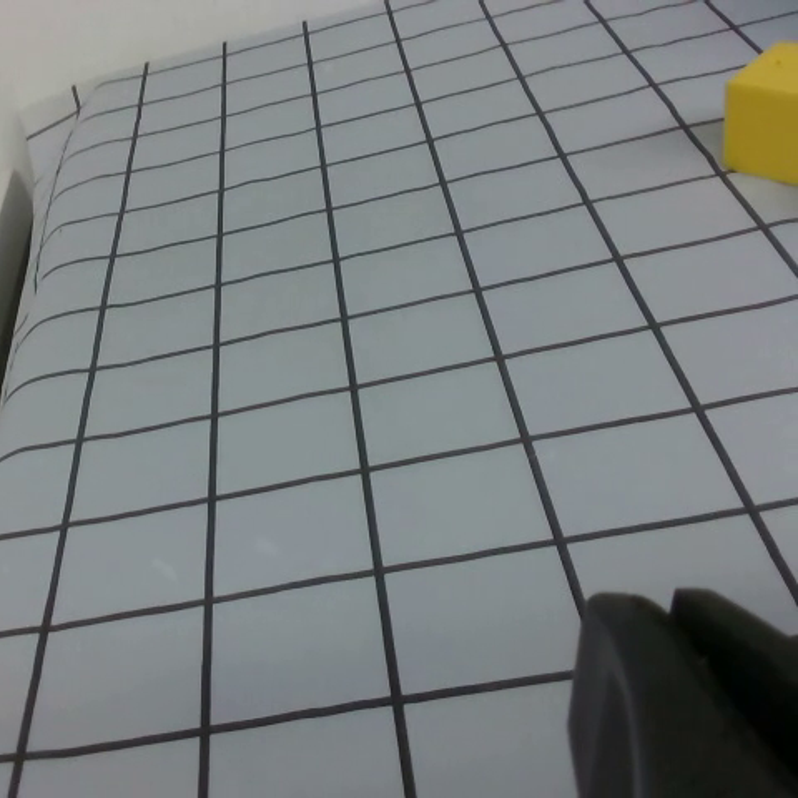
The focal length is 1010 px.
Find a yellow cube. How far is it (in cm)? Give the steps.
Pixel: (765, 113)
Opposite edges: (760, 55), (760, 177)
Apparent span = 177 - 55 = 122 px
Real span ≈ 4.1 cm
Depth = focal length * real span / apparent span = 1010 * 4.1 / 122 = 33.9 cm
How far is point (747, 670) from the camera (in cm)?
9.3
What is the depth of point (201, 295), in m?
0.391
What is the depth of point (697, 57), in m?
0.438
